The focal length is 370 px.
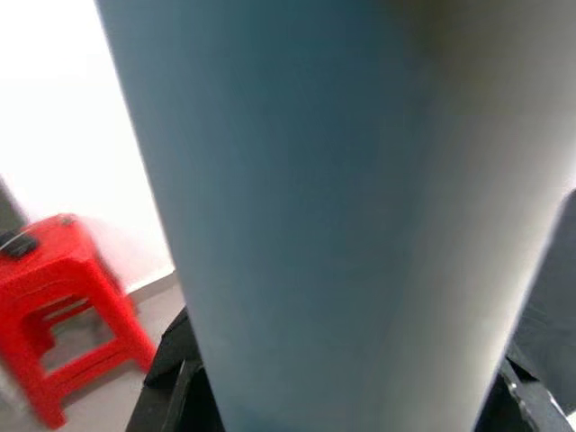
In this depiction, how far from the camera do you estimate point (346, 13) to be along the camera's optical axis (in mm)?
35

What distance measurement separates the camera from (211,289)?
0.174 feet

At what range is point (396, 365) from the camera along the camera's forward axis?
0.05 metres

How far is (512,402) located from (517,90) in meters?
0.06

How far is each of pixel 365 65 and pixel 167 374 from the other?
0.06m

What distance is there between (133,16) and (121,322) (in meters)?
1.17

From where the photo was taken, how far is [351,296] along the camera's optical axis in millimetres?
48

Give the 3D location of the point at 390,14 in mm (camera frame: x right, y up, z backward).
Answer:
(10, 19, -35)

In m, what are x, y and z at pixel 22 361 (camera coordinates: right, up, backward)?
(-0.676, -0.383, -0.922)

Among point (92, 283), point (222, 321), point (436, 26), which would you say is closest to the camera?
point (436, 26)

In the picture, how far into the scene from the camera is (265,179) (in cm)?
4.3

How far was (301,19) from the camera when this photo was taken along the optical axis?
0.116ft

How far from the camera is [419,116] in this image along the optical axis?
0.04m

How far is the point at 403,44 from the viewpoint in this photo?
1.41 inches

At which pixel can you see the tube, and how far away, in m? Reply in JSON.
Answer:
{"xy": [333, 216], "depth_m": 0.043}

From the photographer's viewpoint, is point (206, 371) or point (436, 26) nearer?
point (436, 26)

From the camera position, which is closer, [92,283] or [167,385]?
[167,385]
